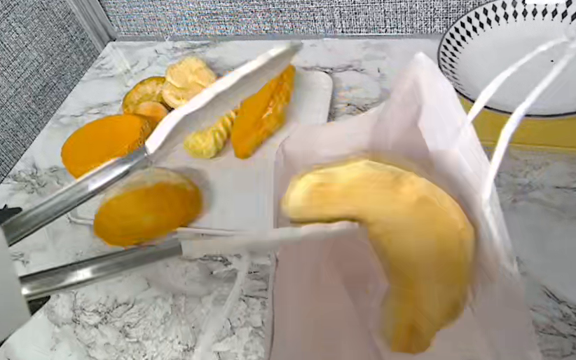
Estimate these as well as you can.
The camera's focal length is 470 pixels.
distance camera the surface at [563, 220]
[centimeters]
53 centimeters
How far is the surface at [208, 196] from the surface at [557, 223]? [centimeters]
40 centimeters
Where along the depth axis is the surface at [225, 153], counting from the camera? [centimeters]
70 centimeters
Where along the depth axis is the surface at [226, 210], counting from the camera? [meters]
0.64 meters
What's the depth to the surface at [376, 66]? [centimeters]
73 centimeters
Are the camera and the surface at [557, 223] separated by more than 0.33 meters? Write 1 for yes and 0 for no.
1
